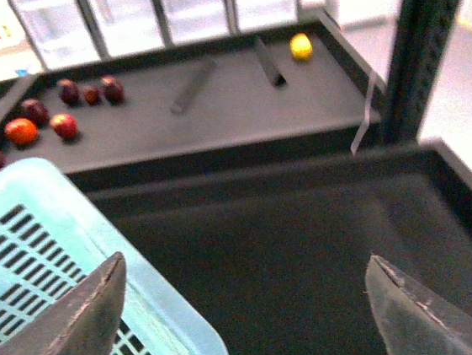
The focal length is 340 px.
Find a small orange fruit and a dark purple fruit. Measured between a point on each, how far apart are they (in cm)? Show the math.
Small orange fruit: pixel (21, 130), depth ≈ 106.2 cm
Dark purple fruit: pixel (34, 112), depth ≈ 114.0 cm
Difference across the image ≈ 7.5 cm
Depth difference = 114.0 - 106.2 = 7.8 cm
Distance = sqrt(difference across the image^2 + depth difference^2) = sqrt(7.5^2 + 7.8^2) = 10.8 cm
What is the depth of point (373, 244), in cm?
60.7
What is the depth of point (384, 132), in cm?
72.6
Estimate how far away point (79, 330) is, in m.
0.070
